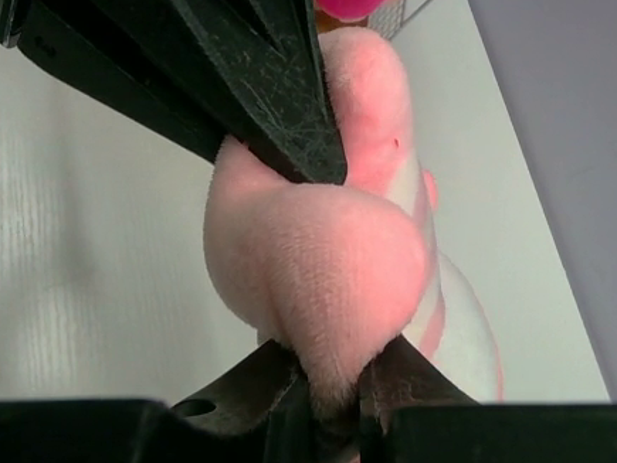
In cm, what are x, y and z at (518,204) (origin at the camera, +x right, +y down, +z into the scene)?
(25.9, -3.3, 67.1)

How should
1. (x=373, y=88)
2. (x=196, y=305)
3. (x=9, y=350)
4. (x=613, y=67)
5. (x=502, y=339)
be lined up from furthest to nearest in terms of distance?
(x=613, y=67) > (x=502, y=339) > (x=196, y=305) > (x=9, y=350) > (x=373, y=88)

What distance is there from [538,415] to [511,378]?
22.45 inches

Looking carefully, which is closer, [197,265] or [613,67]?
[197,265]

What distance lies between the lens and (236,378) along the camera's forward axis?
8.9 centimetres

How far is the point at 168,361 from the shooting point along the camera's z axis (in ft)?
1.274

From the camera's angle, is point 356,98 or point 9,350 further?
point 9,350

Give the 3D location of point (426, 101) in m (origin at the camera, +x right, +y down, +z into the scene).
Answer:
(0.138, -0.153, 0.646)

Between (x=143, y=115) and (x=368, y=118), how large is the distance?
5.4 centimetres

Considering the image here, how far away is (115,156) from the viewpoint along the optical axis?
16.70 inches

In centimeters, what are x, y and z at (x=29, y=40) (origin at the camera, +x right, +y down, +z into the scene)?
(-6.6, -4.5, 13.8)

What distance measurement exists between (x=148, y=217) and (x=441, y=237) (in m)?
0.298

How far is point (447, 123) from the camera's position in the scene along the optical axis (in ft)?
2.143

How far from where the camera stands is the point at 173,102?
133 mm

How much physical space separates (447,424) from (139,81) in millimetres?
119

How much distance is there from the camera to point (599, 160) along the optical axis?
64.0cm

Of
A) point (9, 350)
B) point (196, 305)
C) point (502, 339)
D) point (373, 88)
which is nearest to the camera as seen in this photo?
point (373, 88)

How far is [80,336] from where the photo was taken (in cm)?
36.7

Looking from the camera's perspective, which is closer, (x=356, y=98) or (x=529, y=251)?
(x=356, y=98)

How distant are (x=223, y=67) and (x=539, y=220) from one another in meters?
0.645

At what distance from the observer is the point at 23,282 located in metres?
0.363

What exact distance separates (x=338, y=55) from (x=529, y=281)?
55.5cm

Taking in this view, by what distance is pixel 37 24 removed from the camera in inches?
5.22
